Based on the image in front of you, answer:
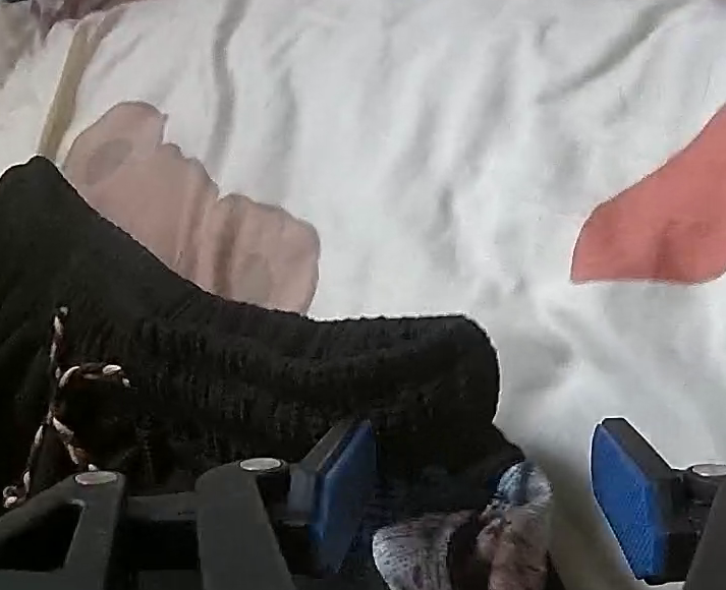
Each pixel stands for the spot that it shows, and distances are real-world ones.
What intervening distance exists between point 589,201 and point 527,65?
59 millimetres

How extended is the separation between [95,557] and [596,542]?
0.369ft

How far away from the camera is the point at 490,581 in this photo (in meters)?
0.129

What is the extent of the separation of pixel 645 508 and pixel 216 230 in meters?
0.198

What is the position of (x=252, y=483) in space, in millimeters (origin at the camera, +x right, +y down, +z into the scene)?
(-14, 24, 93)

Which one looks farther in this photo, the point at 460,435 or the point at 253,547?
the point at 460,435

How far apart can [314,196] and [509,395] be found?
0.314 ft

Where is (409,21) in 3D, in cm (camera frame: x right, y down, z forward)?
(1.5, -10.1, 27.0)

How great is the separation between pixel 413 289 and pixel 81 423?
0.102 m

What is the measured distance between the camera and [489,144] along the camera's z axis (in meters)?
0.232

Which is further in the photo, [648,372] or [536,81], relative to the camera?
[536,81]

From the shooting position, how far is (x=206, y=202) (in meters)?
0.268

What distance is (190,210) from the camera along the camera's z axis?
26.9 cm

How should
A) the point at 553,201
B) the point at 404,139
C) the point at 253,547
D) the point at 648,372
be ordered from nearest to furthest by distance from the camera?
the point at 253,547, the point at 648,372, the point at 553,201, the point at 404,139

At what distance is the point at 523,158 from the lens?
8.86 inches

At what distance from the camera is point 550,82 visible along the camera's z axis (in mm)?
233

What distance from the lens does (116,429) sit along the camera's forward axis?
0.194 metres

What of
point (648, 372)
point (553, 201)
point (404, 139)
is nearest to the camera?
point (648, 372)

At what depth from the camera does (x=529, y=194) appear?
8.61 inches

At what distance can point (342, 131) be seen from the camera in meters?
0.257

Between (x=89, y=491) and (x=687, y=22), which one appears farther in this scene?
(x=687, y=22)

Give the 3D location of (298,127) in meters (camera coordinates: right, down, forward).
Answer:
(-0.024, -0.059, 0.265)
